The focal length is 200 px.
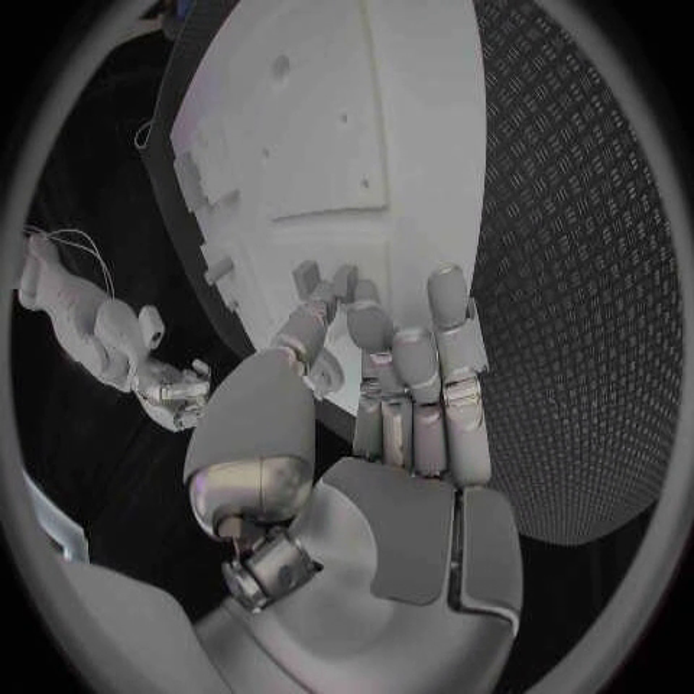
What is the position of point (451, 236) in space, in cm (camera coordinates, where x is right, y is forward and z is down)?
(5.3, 8.9, -4.6)

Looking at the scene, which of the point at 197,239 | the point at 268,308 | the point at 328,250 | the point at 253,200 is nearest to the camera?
the point at 328,250

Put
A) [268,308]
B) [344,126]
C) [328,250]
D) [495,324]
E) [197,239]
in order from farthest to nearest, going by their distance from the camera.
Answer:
[197,239], [268,308], [328,250], [495,324], [344,126]

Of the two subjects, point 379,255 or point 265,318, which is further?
point 265,318

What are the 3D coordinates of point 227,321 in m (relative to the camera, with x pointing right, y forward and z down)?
(-0.310, 0.438, -0.050)

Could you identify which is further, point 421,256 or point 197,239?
point 197,239

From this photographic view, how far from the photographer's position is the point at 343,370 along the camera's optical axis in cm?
22.4

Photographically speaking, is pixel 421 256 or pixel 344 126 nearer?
pixel 344 126

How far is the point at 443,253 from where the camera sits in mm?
97

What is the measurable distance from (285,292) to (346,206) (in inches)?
4.68

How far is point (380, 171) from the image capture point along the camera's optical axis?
0.084 metres

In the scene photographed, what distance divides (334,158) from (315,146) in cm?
1.4

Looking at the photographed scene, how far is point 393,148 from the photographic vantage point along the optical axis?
0.260 ft

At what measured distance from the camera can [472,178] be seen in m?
0.068

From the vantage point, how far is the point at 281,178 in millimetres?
116

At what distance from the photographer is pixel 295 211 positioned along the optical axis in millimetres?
126

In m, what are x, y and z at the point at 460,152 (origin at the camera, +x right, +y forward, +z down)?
(0.050, 0.065, -0.071)

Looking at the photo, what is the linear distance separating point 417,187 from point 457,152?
2.5 cm

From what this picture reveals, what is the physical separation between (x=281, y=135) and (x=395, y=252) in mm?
100

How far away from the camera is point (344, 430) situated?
1.137 feet

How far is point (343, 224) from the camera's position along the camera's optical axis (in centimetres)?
12.1

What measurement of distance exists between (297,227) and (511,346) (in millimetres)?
171

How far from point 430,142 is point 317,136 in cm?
6.2
